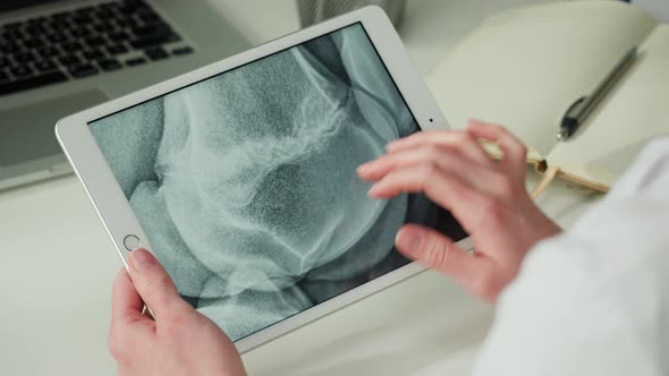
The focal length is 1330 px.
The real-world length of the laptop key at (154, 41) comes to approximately 4.4 centimetres.
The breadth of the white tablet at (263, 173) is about 19.1 centimetres.
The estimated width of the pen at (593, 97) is 1.1 centimetres.
